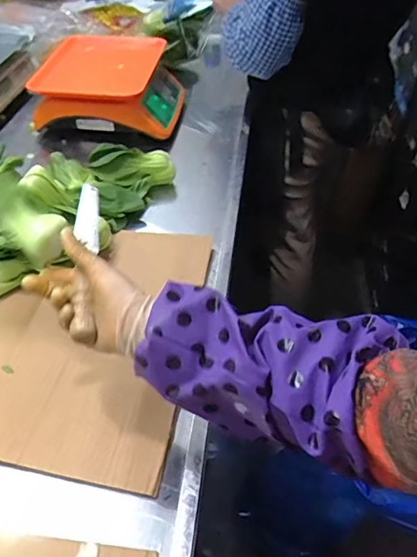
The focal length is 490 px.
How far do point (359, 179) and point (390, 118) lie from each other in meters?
0.375

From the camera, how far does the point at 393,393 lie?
323 millimetres

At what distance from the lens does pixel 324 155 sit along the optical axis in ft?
3.591

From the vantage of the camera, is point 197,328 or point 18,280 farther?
point 18,280

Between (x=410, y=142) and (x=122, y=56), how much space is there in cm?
91.7

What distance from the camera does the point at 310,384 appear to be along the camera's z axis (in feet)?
1.240

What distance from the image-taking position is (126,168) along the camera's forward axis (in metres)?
0.845

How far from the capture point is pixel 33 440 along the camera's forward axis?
54.1 cm

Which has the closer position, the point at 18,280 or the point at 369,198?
the point at 18,280

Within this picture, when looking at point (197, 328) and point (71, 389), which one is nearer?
point (197, 328)

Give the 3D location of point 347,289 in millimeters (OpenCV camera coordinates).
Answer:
(448, 36, 1625)

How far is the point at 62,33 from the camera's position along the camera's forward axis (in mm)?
1184

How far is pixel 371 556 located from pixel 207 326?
741 millimetres

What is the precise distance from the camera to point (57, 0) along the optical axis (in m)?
1.531

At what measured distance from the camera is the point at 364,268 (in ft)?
5.167

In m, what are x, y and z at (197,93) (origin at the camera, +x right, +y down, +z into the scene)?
(-0.030, -0.489, 1.303)

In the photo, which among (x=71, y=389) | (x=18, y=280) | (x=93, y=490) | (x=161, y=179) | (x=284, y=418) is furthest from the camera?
(x=161, y=179)

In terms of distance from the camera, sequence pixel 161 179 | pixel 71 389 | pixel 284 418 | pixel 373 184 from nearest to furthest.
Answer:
pixel 284 418
pixel 71 389
pixel 161 179
pixel 373 184

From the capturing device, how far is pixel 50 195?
746 mm

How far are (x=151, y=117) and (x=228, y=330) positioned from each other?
657mm

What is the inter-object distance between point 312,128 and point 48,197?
22.44 inches

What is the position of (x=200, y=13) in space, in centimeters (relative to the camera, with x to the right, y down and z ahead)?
(-1.9, -58.4, 109.0)

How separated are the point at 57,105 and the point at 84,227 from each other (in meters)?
0.525
